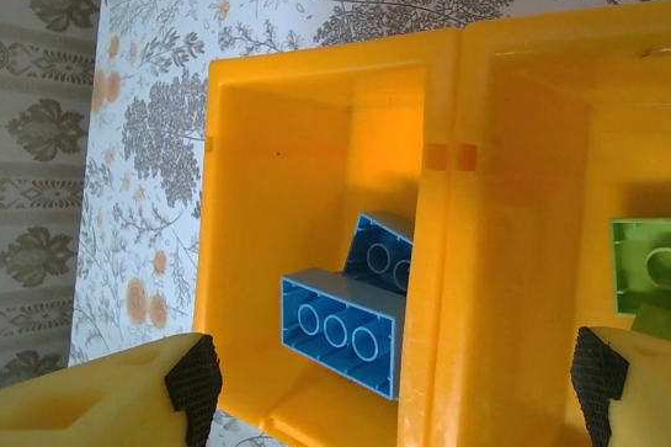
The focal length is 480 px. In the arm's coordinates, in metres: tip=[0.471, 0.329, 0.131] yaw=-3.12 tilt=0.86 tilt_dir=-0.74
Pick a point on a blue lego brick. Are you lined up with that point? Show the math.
Blue lego brick: pixel (341, 323)
Spot straight below the gripper: (502, 316)
Error right in the image ≈ -0.077 m
Error up in the image ≈ -0.013 m
Image right, in the arm's axes = (cos(yaw), sin(yaw)) = (cos(-3.12), sin(-3.12)) = (-1.000, -0.022)
Image up, in the arm's axes = (-sin(yaw), cos(yaw)) = (0.022, -1.000)
Move = error right × image right + error up × image up = -0.077 × (-1.000, -0.022) + (-0.013) × (0.022, -1.000) = (0.077, 0.015) m
Goal = tip + move = (0.471, 0.329) + (0.077, 0.015) = (0.548, 0.344) m
Length of the move = √(0.077² + 0.015²) = 0.078 m
Lined up (within 0.02 m)? 0.078 ≥ 0.02, so no
